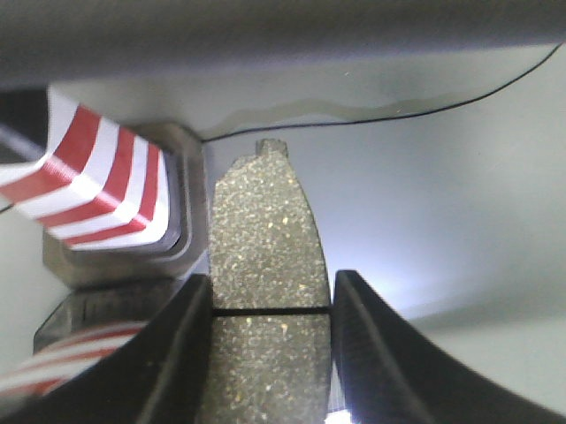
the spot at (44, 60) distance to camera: 29.7 centimeters.
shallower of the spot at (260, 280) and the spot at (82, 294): The spot at (260, 280).
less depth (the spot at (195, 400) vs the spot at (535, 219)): The spot at (195, 400).
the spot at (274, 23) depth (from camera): 29.1 centimeters.
